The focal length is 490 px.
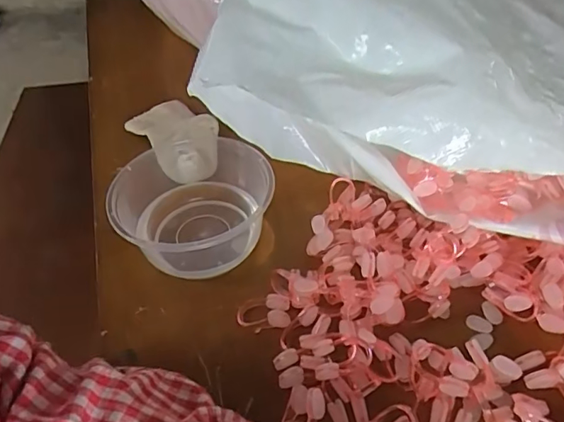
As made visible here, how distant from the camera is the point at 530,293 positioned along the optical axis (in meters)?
0.330

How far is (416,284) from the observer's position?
0.338m

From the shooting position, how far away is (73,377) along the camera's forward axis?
0.253m

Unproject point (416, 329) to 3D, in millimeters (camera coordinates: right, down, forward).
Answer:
(92, 81, 333)

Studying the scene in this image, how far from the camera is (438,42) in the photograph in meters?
0.321

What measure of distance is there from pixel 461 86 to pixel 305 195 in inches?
5.98

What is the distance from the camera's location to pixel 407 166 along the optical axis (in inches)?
14.78

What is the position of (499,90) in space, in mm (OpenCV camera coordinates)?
(144, -79, 322)

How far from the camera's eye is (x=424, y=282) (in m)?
0.339

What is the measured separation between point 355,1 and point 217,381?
0.265m

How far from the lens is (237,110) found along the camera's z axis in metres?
0.399

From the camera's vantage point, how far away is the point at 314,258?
14.32 inches

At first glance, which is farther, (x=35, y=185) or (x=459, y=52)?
(x=35, y=185)

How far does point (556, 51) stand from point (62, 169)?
0.737 metres

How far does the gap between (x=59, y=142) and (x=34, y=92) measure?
0.185 meters

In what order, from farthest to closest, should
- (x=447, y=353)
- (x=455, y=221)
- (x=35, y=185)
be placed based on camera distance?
(x=35, y=185) > (x=455, y=221) > (x=447, y=353)

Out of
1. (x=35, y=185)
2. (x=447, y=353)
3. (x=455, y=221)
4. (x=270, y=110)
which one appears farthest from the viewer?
(x=35, y=185)

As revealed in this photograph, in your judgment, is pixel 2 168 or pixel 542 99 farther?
pixel 2 168

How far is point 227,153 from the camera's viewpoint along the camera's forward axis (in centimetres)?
39.3

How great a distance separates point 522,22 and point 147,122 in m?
0.343

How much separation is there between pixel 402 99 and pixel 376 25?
2.03 inches

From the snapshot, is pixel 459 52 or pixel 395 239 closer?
pixel 459 52

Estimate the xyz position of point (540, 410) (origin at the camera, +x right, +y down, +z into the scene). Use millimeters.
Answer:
(148, 114, 279)
